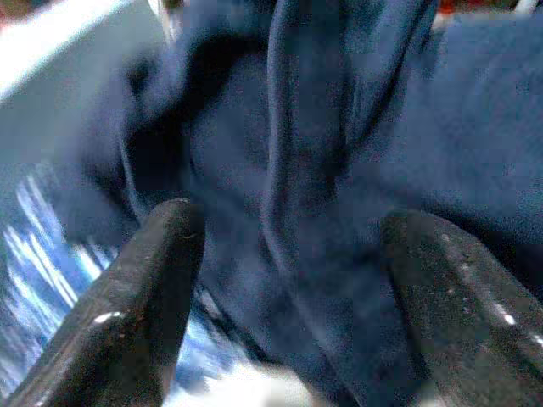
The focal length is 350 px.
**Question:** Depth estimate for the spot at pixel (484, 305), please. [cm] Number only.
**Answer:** 6.0

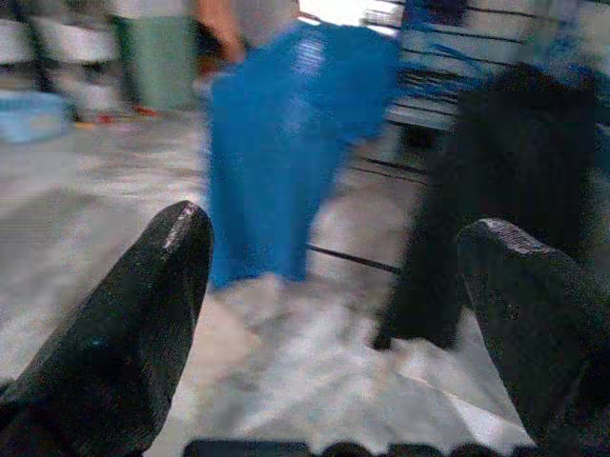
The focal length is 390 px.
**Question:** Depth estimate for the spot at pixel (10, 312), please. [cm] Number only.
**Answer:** 101.9

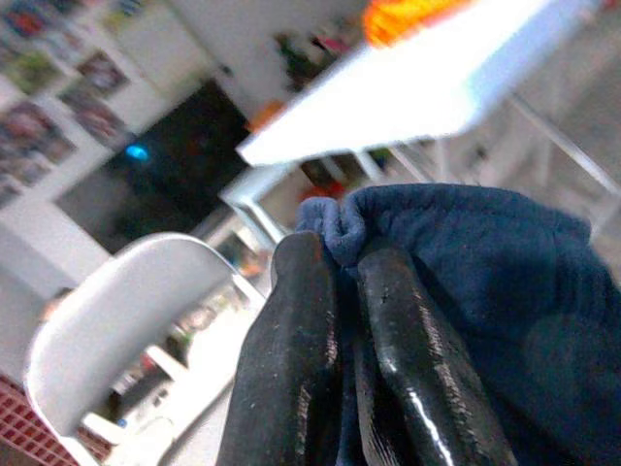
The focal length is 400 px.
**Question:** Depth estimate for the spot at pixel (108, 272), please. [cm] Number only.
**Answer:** 81.7

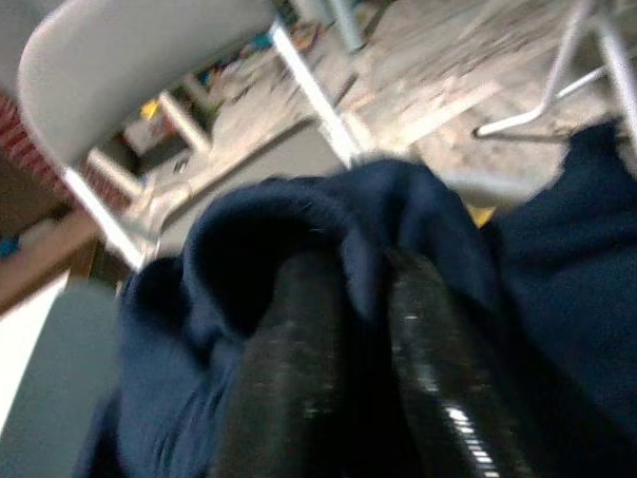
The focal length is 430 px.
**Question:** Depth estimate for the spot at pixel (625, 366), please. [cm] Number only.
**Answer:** 8.4

